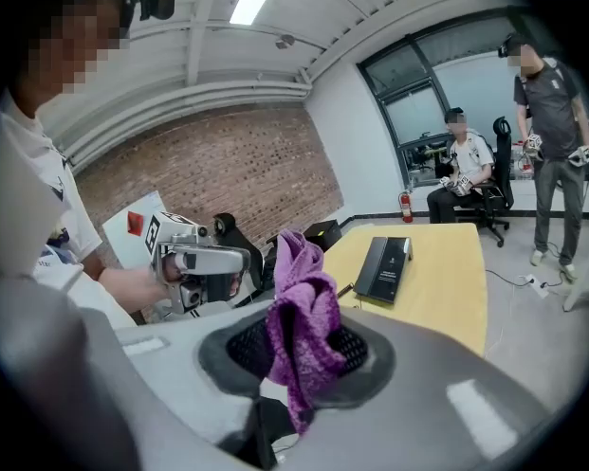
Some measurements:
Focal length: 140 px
[request] distance camera point (239, 130)
[reply] about 1.53 meters
[request] Less than 1 meter from the camera: is that where point (293, 172) is? True or false?
[reply] false
[request] How much larger is the depth of point (344, 163) than that of point (375, 163)?
[reply] about 0.36 meters
[request] camera to point (313, 121) distance pls
[reply] about 2.12 meters
[request] How far off is point (292, 226) from whoever took this picture?
[reply] about 2.01 meters
[request] Checking: how far is point (323, 157) from my camera right now?
[reply] about 2.27 meters
[request] For the log: distance between point (239, 130) and point (313, 121)?
[reply] about 1.37 meters
[request] Give me the direct distance from point (292, 226) to point (323, 157).
[reply] about 1.35 meters
